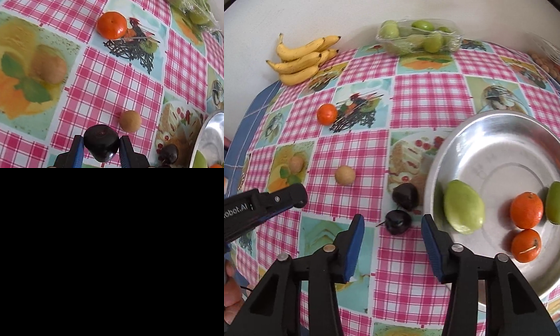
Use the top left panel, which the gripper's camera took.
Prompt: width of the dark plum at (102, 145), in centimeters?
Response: about 2.9 centimeters

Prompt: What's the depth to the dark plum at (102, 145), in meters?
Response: about 0.117 meters

